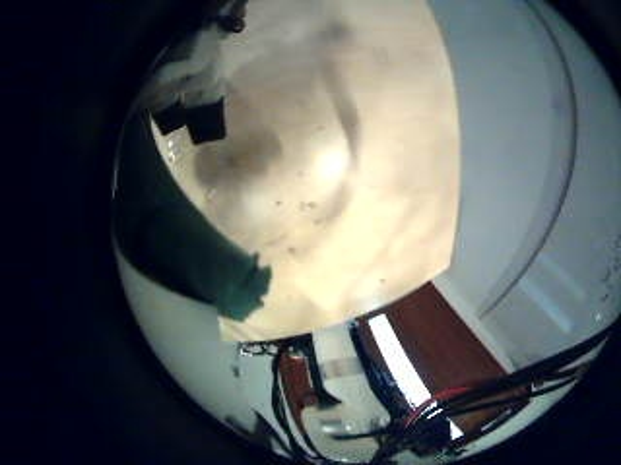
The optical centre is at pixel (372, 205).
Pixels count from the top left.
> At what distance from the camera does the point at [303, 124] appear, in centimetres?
10.8
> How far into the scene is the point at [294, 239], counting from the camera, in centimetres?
14.6
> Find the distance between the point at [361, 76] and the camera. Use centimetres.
10.5
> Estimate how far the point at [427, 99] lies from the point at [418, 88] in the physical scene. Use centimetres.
1.8
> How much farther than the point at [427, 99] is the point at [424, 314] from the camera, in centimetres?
104.4
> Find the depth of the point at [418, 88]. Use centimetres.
12.6
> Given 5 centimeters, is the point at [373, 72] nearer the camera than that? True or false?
false
